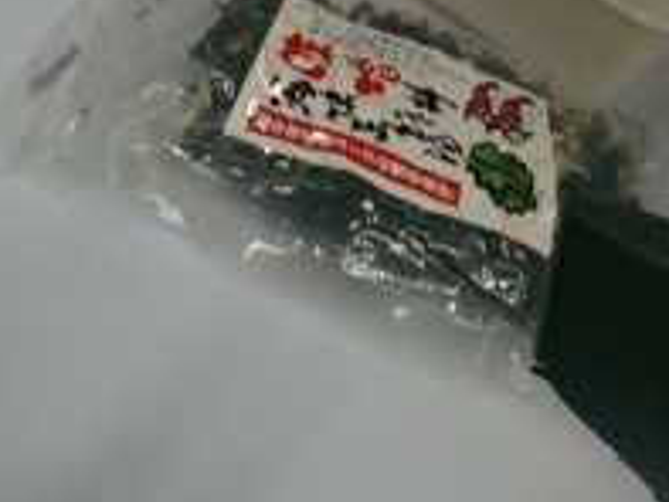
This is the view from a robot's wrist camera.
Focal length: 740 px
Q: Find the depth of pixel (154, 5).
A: roughly 29.0 centimetres
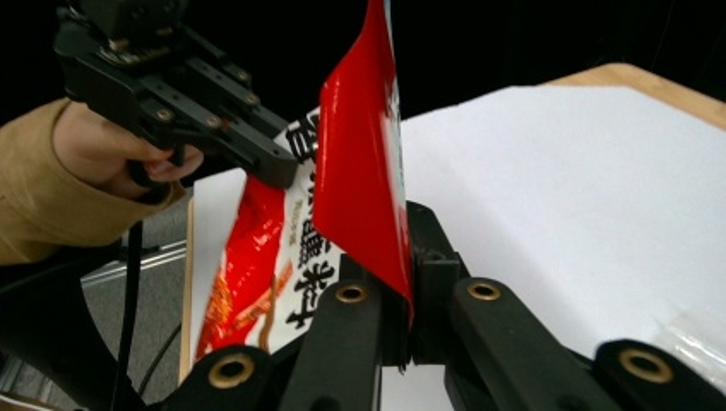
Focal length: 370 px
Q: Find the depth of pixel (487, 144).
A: roughly 38.8 centimetres
